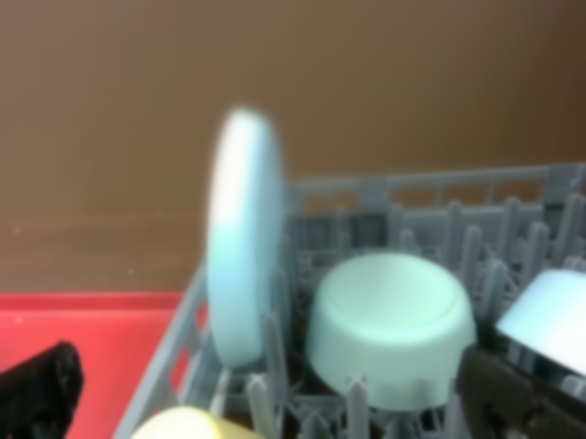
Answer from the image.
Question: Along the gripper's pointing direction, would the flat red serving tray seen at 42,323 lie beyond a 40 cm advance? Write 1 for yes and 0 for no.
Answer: 0

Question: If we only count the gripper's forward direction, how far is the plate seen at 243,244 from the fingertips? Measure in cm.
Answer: 10.7

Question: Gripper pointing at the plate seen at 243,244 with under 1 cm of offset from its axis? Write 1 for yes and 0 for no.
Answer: 0

